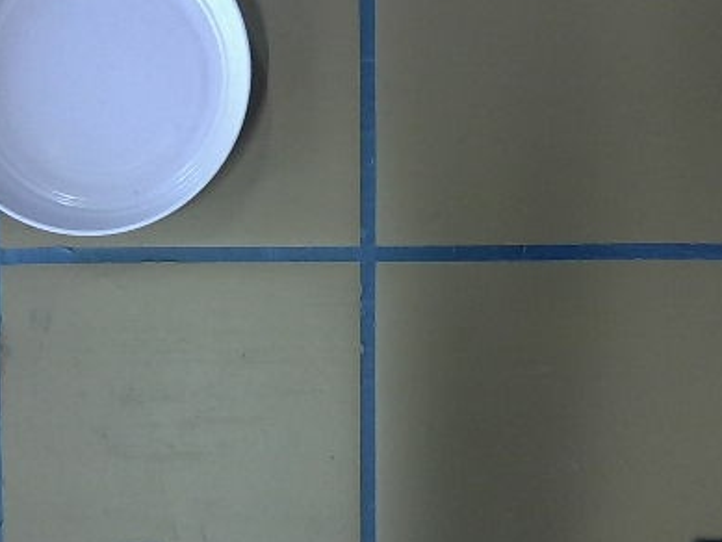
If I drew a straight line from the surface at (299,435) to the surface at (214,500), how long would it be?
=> approx. 6.9 centimetres
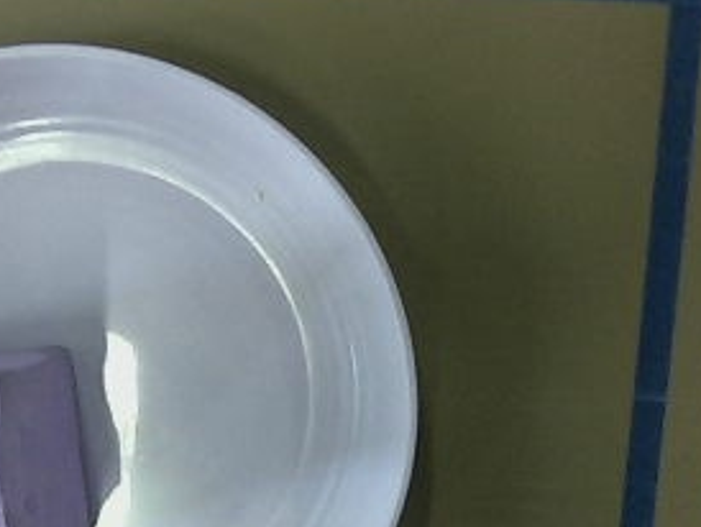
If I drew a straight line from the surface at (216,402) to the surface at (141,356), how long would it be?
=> approx. 2.6 centimetres
